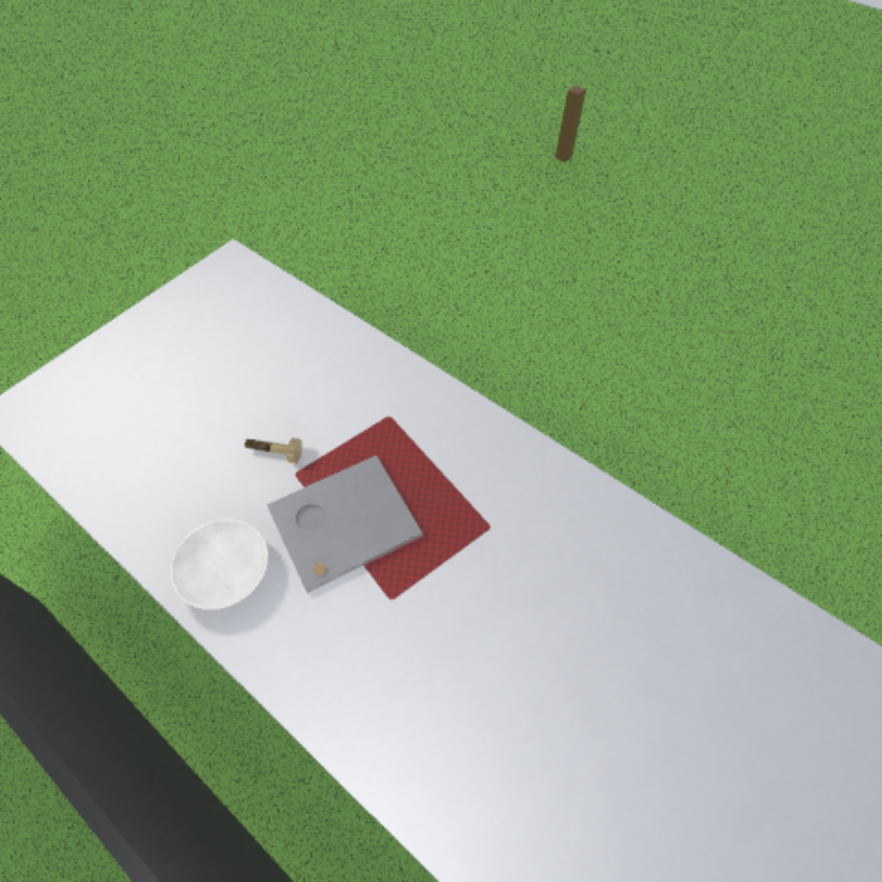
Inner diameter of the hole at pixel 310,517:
5.2 centimeters
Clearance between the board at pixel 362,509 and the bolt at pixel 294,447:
5.4 centimeters
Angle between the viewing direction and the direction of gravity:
33 degrees
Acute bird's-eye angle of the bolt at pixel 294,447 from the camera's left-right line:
9 degrees
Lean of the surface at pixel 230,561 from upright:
90 degrees
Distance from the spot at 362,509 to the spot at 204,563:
28.5 centimeters
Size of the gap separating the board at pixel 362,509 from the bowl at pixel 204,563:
3.6 centimeters
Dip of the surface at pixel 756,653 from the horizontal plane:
0 degrees
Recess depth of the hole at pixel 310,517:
0.8 centimeters
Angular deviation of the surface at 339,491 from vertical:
90 degrees
